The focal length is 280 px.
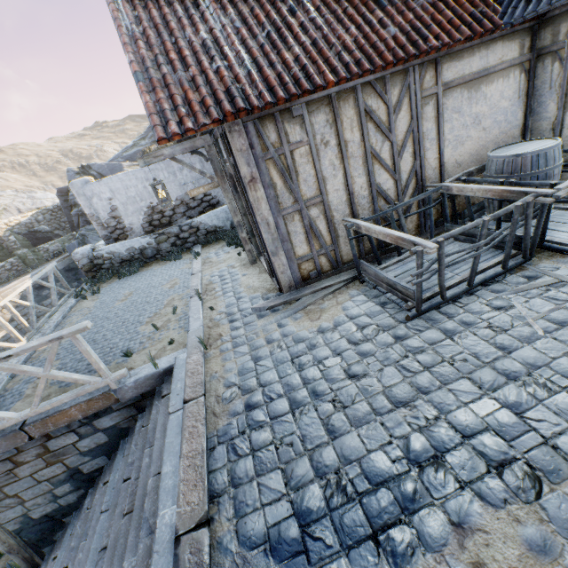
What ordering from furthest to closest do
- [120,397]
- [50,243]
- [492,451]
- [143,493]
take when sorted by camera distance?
[50,243]
[120,397]
[143,493]
[492,451]

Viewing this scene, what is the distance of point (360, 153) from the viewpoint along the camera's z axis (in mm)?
4590

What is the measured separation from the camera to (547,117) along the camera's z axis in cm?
495

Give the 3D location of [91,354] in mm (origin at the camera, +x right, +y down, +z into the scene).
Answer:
(-2772, 1018, 4098)

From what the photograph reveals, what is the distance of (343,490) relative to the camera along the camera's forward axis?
2299mm

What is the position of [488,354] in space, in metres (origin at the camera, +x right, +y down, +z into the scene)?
(2.14, 0.74, 2.97)

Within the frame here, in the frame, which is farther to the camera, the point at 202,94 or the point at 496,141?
the point at 496,141

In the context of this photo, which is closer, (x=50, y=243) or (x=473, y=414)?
(x=473, y=414)

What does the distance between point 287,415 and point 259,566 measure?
47.4 inches

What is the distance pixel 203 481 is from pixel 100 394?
2.68 meters

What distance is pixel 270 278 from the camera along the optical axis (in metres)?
6.14

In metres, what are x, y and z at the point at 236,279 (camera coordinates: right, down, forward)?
(-1.11, -0.11, 6.65)

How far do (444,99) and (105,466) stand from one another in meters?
8.46

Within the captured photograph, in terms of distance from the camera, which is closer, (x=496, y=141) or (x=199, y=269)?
(x=496, y=141)

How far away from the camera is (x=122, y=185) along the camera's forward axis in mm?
9578

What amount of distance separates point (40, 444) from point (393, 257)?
6.61 meters

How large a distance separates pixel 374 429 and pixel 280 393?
1.13m

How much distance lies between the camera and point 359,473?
2369 mm

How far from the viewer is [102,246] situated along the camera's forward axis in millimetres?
11227

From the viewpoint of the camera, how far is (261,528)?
7.35ft

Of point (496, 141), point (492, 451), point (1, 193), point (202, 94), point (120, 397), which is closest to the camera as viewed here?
point (492, 451)

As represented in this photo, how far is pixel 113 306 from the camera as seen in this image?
7.52 m

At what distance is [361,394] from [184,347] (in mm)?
3092
